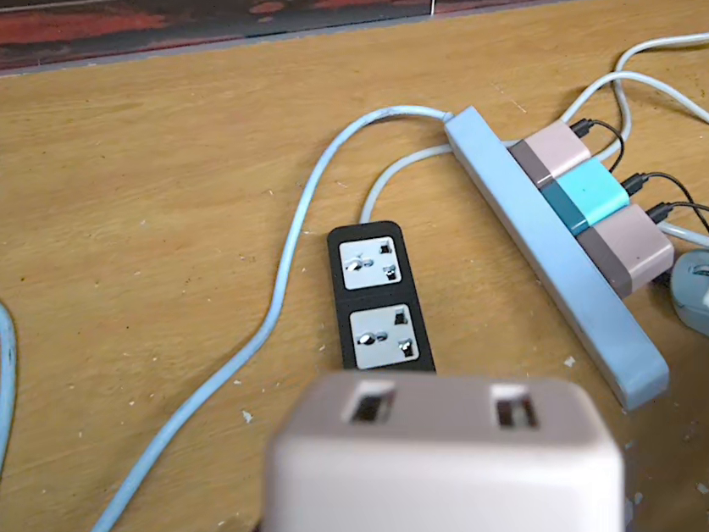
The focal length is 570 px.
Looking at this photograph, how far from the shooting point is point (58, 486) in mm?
320

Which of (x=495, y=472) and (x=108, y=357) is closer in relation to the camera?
(x=495, y=472)

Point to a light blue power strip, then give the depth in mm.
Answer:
(554,266), 332 mm

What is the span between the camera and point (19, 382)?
0.353 meters

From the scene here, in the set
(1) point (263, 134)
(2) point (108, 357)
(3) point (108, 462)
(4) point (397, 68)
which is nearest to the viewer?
(3) point (108, 462)

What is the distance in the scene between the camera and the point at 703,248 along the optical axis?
14.86 inches

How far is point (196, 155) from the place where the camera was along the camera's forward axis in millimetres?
456

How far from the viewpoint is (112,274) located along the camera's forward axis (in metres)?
0.393

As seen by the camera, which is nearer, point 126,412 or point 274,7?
point 126,412

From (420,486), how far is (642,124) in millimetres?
497

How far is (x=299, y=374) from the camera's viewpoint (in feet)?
1.141

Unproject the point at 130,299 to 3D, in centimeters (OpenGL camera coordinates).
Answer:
(-13.5, -1.6, -38.1)

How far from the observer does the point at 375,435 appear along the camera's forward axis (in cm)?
6.9

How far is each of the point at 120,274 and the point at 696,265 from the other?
1.222 feet

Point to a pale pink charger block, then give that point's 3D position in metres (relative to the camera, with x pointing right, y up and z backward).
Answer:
(440, 512), at (0.010, -0.025, -0.066)

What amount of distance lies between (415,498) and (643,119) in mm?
507

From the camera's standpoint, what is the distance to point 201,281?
1.271 feet

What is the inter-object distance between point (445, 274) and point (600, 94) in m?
0.252

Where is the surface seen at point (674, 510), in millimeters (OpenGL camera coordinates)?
(167, -116, -294)
